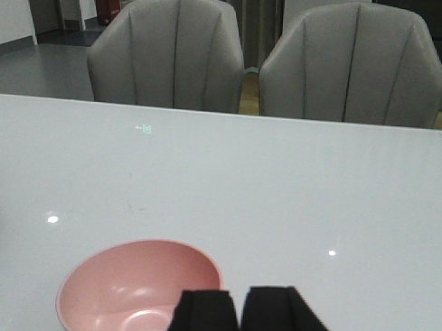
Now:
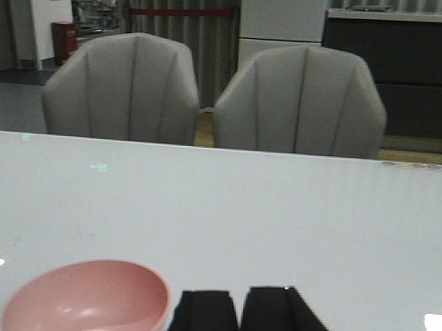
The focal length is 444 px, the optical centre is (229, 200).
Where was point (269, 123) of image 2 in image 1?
[317, 86]
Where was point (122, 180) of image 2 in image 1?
[168, 152]
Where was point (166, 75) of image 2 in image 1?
[211, 37]
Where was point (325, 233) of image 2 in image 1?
[379, 210]
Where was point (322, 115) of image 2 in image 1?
[374, 78]
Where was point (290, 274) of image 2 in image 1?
[342, 255]
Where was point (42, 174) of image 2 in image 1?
[91, 145]
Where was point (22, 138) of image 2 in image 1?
[70, 107]
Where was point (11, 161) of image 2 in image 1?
[60, 131]
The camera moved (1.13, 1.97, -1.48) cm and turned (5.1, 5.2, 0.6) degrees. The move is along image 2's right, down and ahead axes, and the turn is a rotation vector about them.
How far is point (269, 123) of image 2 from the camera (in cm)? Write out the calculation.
In image 1: (317, 86)
Lens distortion: small
With the camera's turn undone = (317, 86) rotated by (-5.1, -5.2, -0.6) degrees = (274, 128)
Shift in x = 274 - 269 = 5 px, too small to triangulate
Estimated depth ~ 129.8 cm
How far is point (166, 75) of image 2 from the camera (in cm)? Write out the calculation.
In image 1: (211, 37)
Lens distortion: small
With the camera's turn undone = (211, 37) rotated by (-5.1, -5.2, -0.6) degrees = (170, 80)
Shift in y = 80 - 75 = 5 px, too small to triangulate
Estimated depth ~ 132.6 cm
